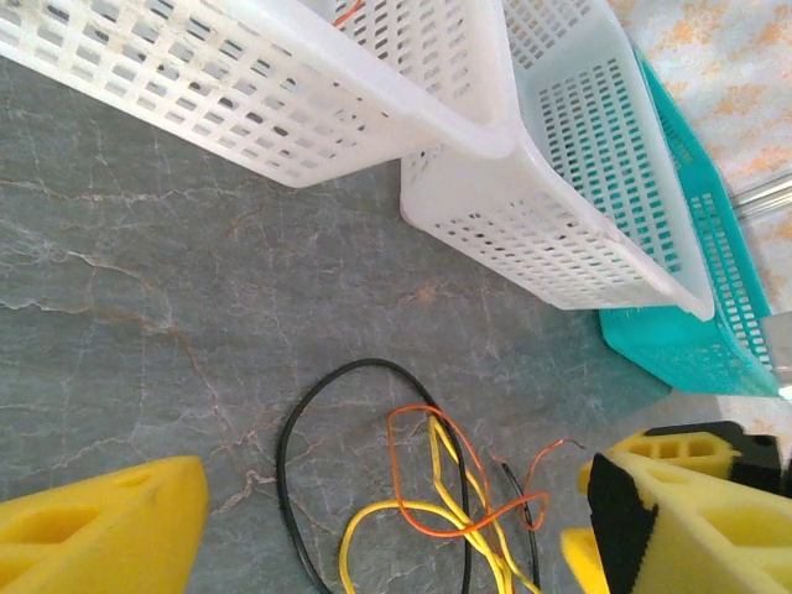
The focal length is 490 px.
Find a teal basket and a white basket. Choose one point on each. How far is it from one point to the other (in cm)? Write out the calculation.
Teal basket: at (719, 355), depth ≈ 39.5 cm
White basket: at (306, 102), depth ≈ 16.1 cm
Gap across the image ≈ 31.8 cm
Depth gap = 39.5 - 16.1 = 23.4 cm
Distance = sqrt(gap across the image^2 + depth gap^2) = sqrt(31.8^2 + 23.4^2) = 39.5 cm
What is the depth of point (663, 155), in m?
0.417
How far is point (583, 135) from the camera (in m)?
0.465
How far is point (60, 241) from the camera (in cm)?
16.5
